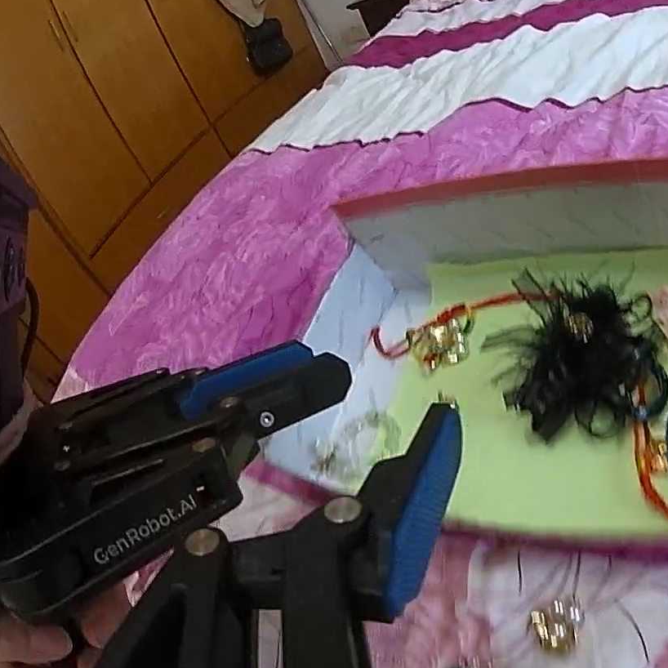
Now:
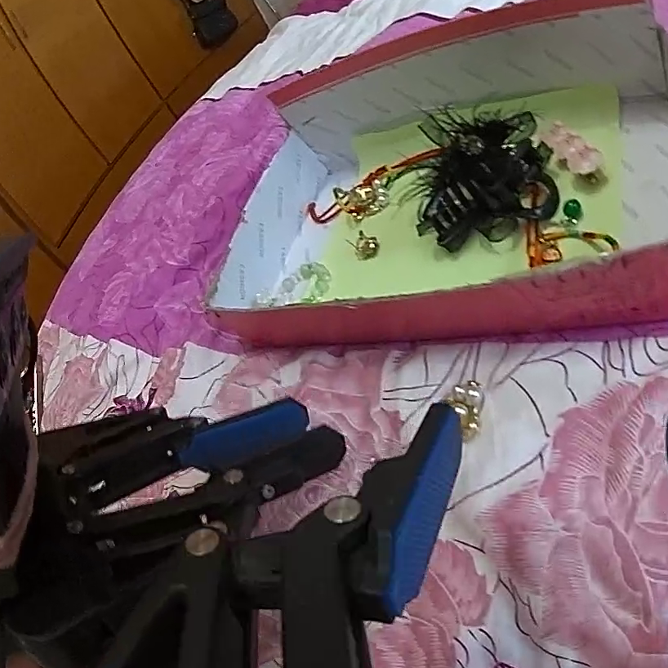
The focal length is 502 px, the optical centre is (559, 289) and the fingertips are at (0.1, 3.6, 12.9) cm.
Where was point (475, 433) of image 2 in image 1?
[572, 652]
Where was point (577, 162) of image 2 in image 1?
out of view
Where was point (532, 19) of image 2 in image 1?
[657, 176]
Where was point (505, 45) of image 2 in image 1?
[618, 198]
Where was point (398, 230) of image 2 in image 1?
[481, 393]
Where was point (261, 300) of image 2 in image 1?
[321, 447]
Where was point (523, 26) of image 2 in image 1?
[645, 183]
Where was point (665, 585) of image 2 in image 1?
out of view
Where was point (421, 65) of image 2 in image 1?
[518, 206]
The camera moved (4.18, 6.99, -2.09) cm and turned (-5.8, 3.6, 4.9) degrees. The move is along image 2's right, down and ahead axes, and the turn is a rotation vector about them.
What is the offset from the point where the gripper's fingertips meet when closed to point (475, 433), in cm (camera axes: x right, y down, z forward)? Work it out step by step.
Match in image 1: (572, 652)
Lens distortion: too large to triangulate
Depth by eye ≈ 19.9 cm
Right of the camera ≈ -3.5 cm
Down from the camera ≈ 5.9 cm
From the fingertips = (right, down, depth) - fingertips = (-3.5, 5.9, 19.9) - (0.1, 3.6, 12.9) = (-3.6, 2.3, 7.0) cm
Between the fingers? no
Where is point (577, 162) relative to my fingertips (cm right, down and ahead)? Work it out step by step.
Match in image 1: out of view, so can't triangulate
Depth by eye ≈ 25.8 cm
Right of the camera ≈ 0.9 cm
Down from the camera ≈ -6.7 cm
From the fingertips = (right, down, depth) - fingertips = (0.9, -6.7, 25.8) - (0.1, 3.6, 12.9) = (0.8, -10.3, 12.9) cm
Between the fingers? no
